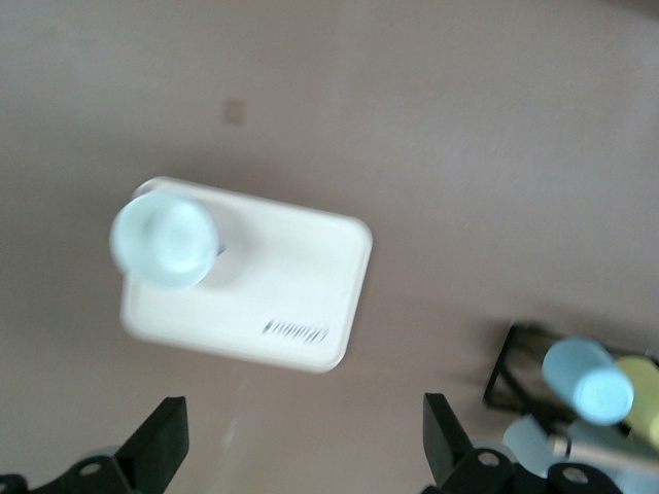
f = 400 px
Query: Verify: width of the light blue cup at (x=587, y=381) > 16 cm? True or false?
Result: false
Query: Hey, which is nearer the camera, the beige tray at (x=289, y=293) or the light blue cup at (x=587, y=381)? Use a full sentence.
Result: Depth-wise, of the beige tray at (x=289, y=293) and the light blue cup at (x=587, y=381), the nearer is the light blue cup.
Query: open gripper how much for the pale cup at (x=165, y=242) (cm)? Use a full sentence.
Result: A gripper closing on the pale cup at (x=165, y=242) needs an opening of about 12.0 cm.
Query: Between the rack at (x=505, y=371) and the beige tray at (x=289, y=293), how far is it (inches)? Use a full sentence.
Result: The 3D distance between the beige tray at (x=289, y=293) and the rack at (x=505, y=371) comes to 12.5 in.
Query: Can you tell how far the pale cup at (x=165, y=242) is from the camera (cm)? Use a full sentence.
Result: The camera is separated from the pale cup at (x=165, y=242) by 50.7 cm.
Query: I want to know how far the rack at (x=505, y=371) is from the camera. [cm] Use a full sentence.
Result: The distance from the camera to the rack at (x=505, y=371) is 55.1 cm.
